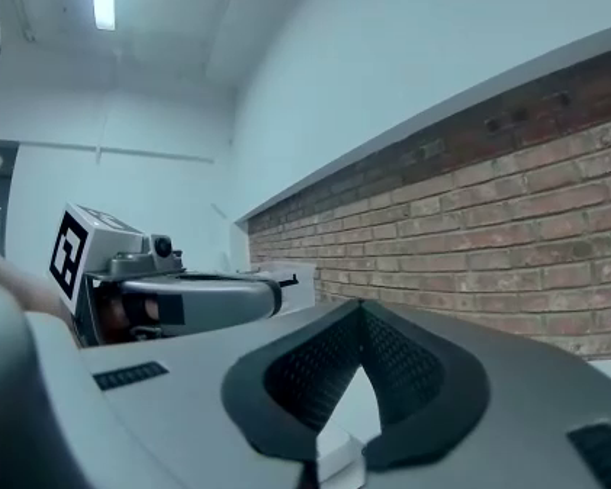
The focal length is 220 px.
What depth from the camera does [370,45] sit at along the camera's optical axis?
541 millimetres

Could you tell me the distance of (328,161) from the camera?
2.630 feet

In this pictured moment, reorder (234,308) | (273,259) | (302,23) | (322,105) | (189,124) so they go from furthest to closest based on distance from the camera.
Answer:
1. (189,124)
2. (273,259)
3. (302,23)
4. (322,105)
5. (234,308)

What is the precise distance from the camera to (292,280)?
3.633 feet

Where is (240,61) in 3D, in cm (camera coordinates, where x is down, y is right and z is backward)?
(-194.2, -84.8, -195.9)

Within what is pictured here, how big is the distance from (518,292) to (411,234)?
36.4 cm

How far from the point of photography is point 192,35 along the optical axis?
161.5 centimetres

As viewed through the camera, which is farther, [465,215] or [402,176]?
[402,176]

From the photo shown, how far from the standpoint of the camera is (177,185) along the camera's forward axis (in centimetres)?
222.0

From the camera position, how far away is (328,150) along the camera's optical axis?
796 millimetres

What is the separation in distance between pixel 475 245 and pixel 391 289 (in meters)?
0.353

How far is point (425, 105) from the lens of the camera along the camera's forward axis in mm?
417

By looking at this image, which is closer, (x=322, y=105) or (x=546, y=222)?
(x=546, y=222)

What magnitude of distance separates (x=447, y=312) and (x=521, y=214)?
359 millimetres

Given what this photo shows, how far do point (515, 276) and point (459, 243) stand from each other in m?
0.178

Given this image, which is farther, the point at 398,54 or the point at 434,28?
the point at 398,54

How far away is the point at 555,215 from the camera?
29.2 cm

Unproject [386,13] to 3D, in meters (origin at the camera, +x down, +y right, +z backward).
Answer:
(-0.770, 0.227, -0.453)

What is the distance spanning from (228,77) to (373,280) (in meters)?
2.790

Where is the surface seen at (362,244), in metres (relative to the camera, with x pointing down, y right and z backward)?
(0.004, 0.228, -0.884)

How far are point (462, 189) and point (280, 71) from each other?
1.380m

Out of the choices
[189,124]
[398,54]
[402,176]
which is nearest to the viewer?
[398,54]

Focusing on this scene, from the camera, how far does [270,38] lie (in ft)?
4.782
